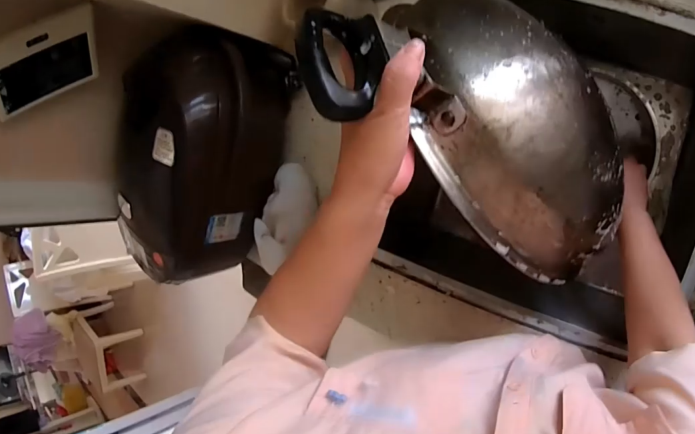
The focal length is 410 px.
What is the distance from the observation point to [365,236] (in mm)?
286

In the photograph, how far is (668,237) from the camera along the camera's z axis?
48.3 cm

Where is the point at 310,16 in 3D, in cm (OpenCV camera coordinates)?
(-2.8, -12.8, 24.0)

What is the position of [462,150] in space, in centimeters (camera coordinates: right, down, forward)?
(8.1, -4.8, 28.0)

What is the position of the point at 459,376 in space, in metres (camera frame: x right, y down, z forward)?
(0.084, 0.128, 0.298)

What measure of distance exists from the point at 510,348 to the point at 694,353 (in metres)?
0.18

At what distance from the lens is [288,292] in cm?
32.9

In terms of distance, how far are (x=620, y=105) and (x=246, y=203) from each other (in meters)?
0.57

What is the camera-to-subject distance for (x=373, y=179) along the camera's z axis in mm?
259

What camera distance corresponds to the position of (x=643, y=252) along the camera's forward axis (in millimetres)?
357

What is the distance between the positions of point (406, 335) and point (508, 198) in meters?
0.33

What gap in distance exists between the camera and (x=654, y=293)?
31.6cm

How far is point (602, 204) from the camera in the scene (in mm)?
293

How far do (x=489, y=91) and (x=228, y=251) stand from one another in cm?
44.2

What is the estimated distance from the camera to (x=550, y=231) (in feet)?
0.93

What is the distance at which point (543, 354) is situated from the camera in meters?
0.36
